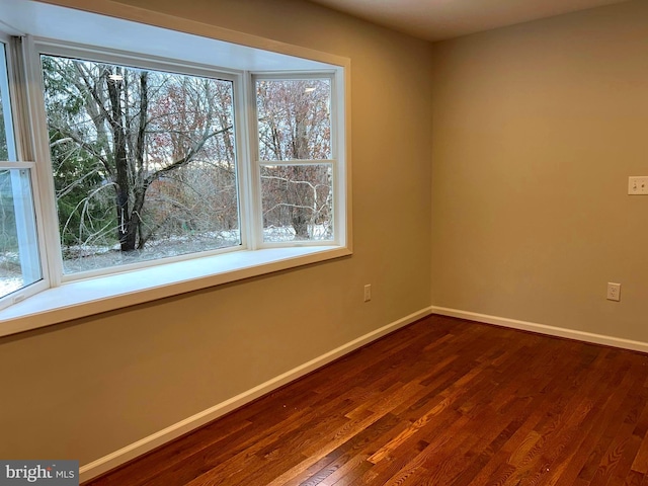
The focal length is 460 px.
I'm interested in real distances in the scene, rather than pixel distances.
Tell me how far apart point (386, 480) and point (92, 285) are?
1.59 m

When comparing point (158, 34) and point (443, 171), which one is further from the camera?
point (443, 171)

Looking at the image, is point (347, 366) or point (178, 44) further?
point (347, 366)

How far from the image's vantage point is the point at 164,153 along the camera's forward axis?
2598 mm

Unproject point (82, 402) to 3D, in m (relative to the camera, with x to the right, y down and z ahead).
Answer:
(-1.00, 0.66, 1.90)

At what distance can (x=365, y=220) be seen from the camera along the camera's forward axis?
322cm

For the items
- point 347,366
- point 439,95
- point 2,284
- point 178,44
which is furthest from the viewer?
point 439,95

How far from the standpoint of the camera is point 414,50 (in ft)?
11.5

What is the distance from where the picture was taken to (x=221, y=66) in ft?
8.97

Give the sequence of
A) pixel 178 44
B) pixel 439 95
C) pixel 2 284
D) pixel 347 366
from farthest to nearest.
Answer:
pixel 439 95
pixel 347 366
pixel 178 44
pixel 2 284

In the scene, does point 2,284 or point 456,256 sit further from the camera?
point 456,256

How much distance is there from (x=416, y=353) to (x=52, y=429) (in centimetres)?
219

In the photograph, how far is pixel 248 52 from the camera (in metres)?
2.47

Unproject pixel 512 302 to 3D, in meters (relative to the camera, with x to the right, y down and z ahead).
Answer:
(1.48, 0.46, 3.58)

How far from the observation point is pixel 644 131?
2.89m

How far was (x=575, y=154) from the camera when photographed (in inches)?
124

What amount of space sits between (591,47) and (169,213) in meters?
2.90

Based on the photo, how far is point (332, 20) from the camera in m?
2.82

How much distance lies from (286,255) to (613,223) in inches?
86.5

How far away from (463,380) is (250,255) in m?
1.50

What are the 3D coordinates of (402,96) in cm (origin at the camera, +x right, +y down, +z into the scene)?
(59, -109, 342)

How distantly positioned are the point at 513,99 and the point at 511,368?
1911mm

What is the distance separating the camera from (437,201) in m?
3.84
